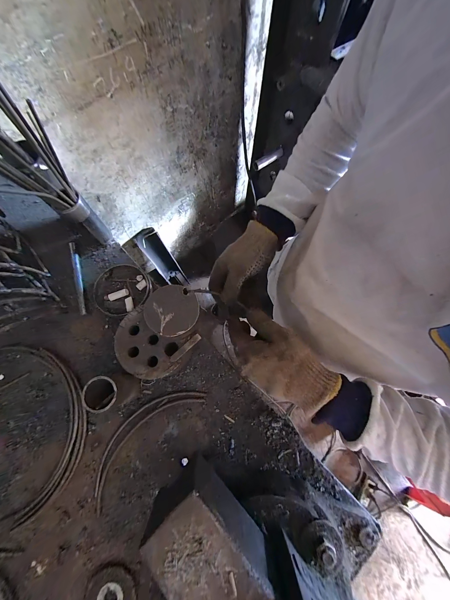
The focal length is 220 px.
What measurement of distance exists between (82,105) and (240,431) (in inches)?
30.12

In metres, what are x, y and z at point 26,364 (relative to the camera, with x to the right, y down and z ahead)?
(-0.312, 0.101, 0.338)

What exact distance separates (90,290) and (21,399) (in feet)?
0.619

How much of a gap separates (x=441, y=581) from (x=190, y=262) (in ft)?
6.363

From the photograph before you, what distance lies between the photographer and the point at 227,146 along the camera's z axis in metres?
0.935

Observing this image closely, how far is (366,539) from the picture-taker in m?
0.258

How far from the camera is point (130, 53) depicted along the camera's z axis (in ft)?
1.633

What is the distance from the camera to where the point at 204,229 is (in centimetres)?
128.8

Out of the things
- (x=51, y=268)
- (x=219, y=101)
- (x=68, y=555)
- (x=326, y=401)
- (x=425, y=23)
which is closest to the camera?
(x=425, y=23)

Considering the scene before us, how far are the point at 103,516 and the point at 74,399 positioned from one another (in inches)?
6.20

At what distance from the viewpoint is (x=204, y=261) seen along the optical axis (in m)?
1.367

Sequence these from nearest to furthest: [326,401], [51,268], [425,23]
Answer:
[425,23] → [326,401] → [51,268]

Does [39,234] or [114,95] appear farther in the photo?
[114,95]

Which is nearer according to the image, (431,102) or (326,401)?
(431,102)

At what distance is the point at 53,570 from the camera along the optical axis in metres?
0.270

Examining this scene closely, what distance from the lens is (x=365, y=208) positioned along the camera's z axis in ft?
0.620

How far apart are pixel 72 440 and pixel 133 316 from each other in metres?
0.200

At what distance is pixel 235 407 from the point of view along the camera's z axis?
0.324 meters

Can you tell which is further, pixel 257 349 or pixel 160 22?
pixel 160 22

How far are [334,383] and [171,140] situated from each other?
2.799 feet

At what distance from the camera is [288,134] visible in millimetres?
629

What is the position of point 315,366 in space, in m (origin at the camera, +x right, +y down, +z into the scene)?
(0.107, 0.079, 0.257)

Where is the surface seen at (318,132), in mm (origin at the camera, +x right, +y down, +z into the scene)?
(125, -224, 287)
